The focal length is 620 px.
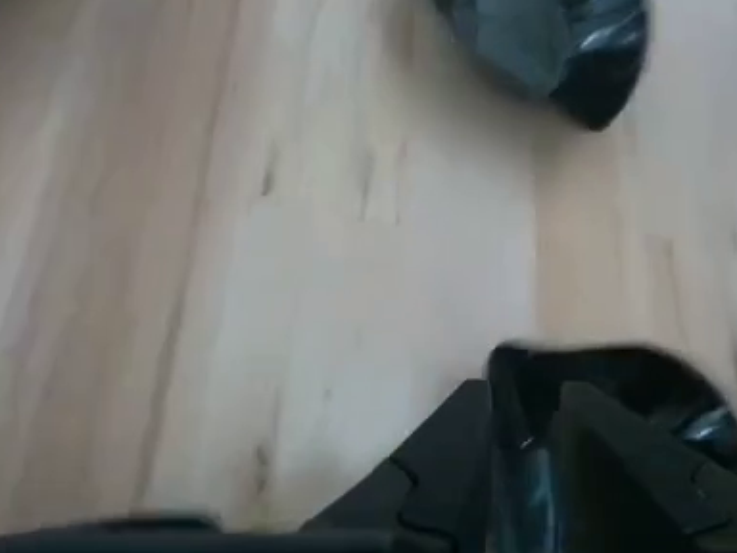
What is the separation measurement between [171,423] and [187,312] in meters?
0.027

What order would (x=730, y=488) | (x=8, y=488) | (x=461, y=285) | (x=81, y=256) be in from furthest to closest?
(x=461, y=285) > (x=81, y=256) > (x=8, y=488) > (x=730, y=488)

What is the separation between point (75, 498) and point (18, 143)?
0.086 m

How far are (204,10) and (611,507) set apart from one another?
0.177 metres

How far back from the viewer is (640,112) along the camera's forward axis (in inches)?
8.91

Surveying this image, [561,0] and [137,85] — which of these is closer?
[137,85]

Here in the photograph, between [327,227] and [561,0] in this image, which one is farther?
[561,0]

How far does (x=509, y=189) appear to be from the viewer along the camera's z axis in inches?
7.80

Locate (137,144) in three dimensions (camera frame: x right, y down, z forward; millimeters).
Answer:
(-59, -34, 173)

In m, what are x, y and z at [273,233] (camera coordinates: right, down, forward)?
(-0.024, -0.011, 0.174)

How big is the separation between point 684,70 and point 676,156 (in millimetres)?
45

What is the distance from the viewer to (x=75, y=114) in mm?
172

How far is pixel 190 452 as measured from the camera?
15.0 cm

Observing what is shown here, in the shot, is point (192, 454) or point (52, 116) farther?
point (52, 116)

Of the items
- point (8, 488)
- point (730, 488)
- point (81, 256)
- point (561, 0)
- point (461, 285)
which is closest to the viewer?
point (730, 488)

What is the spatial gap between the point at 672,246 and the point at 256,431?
0.152 m

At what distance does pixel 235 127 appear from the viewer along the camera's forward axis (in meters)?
0.182

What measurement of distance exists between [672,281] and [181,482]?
0.163m

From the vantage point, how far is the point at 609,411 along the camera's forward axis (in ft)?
0.285

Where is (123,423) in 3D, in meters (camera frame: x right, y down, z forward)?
(-0.054, 0.033, 0.149)

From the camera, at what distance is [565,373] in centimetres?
15.1

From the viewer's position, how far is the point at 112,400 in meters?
0.150

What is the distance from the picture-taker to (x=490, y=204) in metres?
0.194
